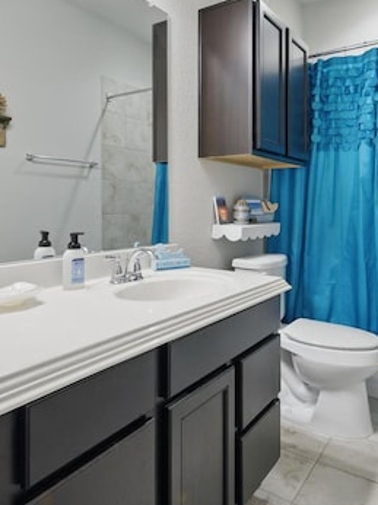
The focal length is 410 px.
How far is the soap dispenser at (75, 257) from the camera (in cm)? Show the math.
Edge pixels: (74, 231), (73, 288)
True size ≈ 17.8 cm
Size in the image = √((74 − 73)² + (288 − 231)²) = 57 px
Distance = focal length × true size ÷ size in the image = 410 × 17.8 ÷ 57 = 128.0 cm
